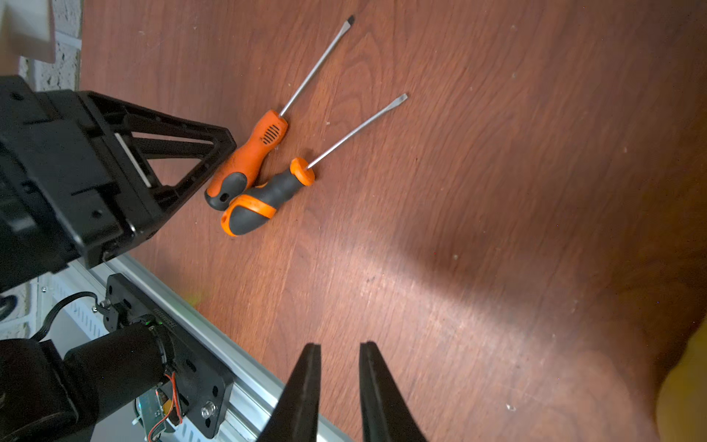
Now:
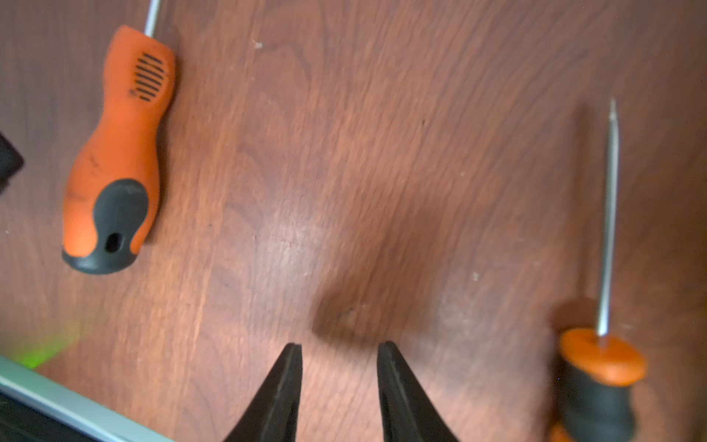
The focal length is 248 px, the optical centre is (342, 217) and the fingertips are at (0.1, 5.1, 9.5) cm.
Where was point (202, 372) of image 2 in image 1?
[283, 316]
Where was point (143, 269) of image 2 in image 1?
[258, 245]
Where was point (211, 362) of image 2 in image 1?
[289, 309]
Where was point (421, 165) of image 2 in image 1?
[416, 184]
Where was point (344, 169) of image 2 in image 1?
[372, 187]
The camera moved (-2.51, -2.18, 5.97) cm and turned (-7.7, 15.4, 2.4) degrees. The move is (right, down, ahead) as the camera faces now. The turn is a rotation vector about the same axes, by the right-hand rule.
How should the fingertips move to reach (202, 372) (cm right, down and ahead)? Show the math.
Same point in image 1: (283, 316)
Lens distortion: small
Corrected for the turn = (283, 316) rotated by (7.7, -15.4, -2.4) degrees = (215, 291)
Disparity in y = 291 - 372 = -81 px
Pixels from centre = 291 - 217 = 74 px
Depth = (focal length · move down - pixels from centre · move ahead) / disparity = (248 · (-2.18) - 74 · 5.97) / (-81) = (-540.64 - 441.78) / (-81) = -982.42 / (-81) = 12.1 cm
Right of the camera ≈ -6.8 cm
Down from the camera ≈ 7.1 cm
From the fingertips = (right, down, depth) - fingertips = (-6.8, 7.1, 12.1) - (0.1, 5.1, 9.5) = (-6.9, 2.0, 2.6) cm
If I closed now, would that point be between the fingertips? no
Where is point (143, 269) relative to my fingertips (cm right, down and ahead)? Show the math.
Same point in image 1: (258, 245)
Lens distortion: small
Corrected for the turn = (258, 245) rotated by (7.7, -15.4, -2.4) degrees = (176, 218)
Disparity in y = 218 - 269 = -51 px
Pixels from centre = 218 - 217 = 1 px
Depth = (focal length · move down - pixels from centre · move ahead) / disparity = (248 · (-2.18) - 1 · 5.97) / (-51) = (-540.64 - 5.97) / (-51) = -546.61 / (-51) = 10.7 cm
Right of the camera = (x - centre x) · depth / focal length = (143 - 342) · 10.7 / 248 = -8.6 cm
Down from the camera = (y - centre y) · depth / focal length = (269 - 217) · 10.7 / 248 = 2.2 cm
From the fingertips = (right, down, depth) - fingertips = (-8.6, 2.2, 10.7) - (0.1, 5.1, 9.5) = (-8.7, -2.9, 1.2) cm
If I closed now, would that point be between the fingertips? no
